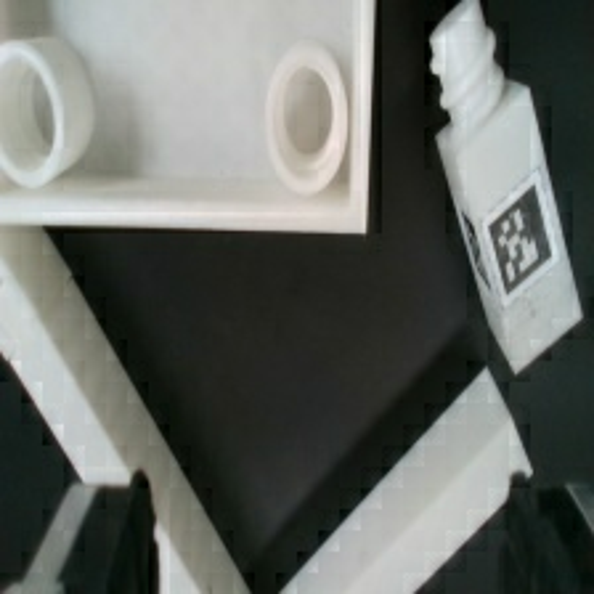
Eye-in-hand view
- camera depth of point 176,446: 226 mm
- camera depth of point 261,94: 187 mm
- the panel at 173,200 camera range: 172 mm
